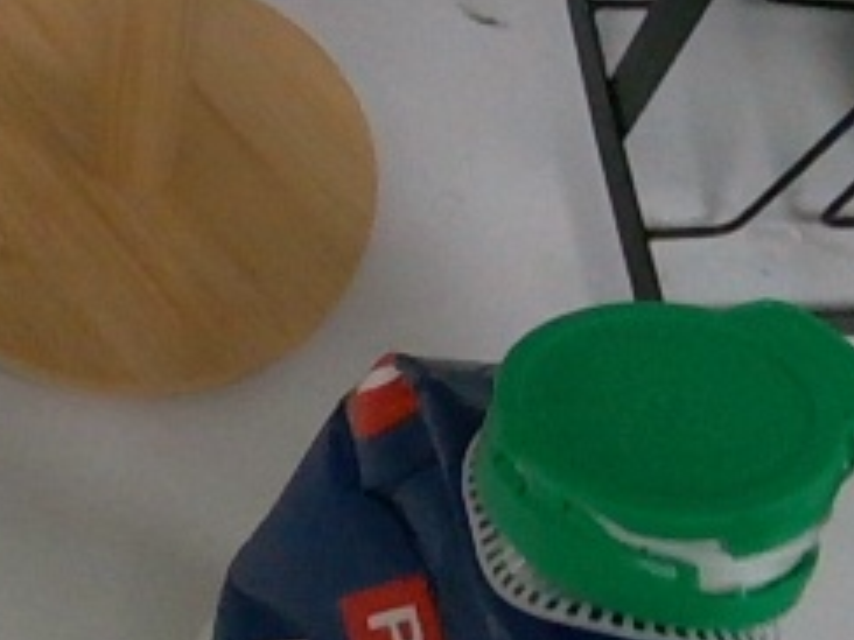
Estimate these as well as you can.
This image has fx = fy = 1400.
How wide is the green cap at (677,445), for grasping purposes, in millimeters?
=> Around 29 millimeters, I'd say.
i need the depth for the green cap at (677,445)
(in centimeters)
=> It's roughly 11.7 centimeters from the lens.
